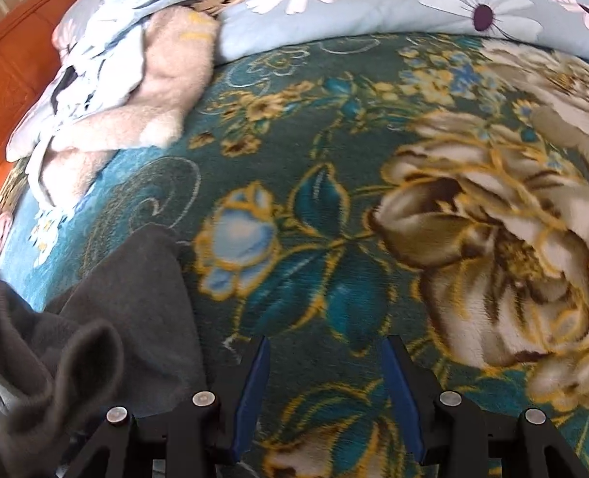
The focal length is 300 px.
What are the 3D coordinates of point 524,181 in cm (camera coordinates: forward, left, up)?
(13.5, -13.3, 3.8)

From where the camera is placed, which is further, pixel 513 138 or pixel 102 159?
pixel 102 159

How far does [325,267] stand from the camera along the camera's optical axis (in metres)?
0.15

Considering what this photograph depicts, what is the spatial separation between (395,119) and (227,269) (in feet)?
0.50

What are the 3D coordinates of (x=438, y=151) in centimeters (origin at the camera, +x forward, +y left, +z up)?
(16.5, -8.8, 5.6)

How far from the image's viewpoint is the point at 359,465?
0.322 ft

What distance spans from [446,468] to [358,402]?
7.2cm

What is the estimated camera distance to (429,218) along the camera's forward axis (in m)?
0.14

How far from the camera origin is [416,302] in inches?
4.97

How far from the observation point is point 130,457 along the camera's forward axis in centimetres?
5.1

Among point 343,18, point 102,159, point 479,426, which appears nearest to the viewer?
point 479,426

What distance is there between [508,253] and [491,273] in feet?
0.05

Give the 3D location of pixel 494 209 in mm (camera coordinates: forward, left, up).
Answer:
(133, -106, 18)

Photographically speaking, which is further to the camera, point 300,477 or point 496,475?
point 300,477

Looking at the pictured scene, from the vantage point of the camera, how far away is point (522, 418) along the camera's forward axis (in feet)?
0.17

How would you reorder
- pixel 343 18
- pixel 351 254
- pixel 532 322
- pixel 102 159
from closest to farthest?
pixel 532 322 < pixel 351 254 < pixel 343 18 < pixel 102 159

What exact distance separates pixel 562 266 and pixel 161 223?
0.27 m

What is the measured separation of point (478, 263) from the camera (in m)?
0.12

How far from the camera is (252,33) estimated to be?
0.995 ft

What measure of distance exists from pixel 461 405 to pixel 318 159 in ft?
0.55

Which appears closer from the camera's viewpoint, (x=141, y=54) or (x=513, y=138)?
(x=513, y=138)

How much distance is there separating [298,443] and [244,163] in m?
0.19

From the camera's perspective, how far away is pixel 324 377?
124mm
